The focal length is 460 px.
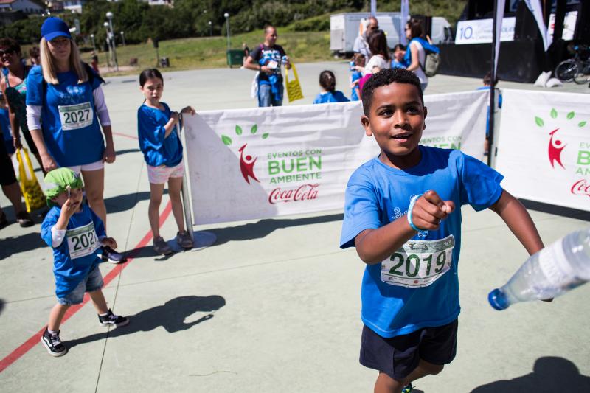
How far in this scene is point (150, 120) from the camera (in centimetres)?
430

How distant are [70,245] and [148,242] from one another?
6.46 ft

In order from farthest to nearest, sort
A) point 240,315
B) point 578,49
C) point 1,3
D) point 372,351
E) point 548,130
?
1. point 1,3
2. point 578,49
3. point 548,130
4. point 240,315
5. point 372,351

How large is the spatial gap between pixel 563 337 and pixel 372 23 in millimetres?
7041

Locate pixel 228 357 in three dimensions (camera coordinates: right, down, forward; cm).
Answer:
(-44, 107, 305)

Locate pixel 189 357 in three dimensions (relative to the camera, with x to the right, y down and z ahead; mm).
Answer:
(-702, 1078, 3068)

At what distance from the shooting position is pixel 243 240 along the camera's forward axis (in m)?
4.93

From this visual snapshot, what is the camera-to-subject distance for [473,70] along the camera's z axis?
19109 millimetres

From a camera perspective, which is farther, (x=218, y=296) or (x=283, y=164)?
(x=283, y=164)

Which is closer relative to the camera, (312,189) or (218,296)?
(218,296)

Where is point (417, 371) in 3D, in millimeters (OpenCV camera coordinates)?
(595, 847, 2227)

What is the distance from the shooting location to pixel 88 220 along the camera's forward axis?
3164 millimetres

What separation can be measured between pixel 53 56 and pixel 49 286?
6.60 feet

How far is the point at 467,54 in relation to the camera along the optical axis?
752 inches

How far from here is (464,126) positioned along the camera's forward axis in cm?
548

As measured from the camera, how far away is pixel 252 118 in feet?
15.7

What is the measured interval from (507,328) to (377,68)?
4.71 meters

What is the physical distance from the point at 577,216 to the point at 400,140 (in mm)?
4354

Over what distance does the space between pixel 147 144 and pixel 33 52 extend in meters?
4.28

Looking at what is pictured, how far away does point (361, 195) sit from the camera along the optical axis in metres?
1.79

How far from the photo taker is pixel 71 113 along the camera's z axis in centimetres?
409

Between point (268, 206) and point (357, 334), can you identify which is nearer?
point (357, 334)

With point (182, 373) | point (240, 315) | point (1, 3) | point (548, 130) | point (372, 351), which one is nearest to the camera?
point (372, 351)
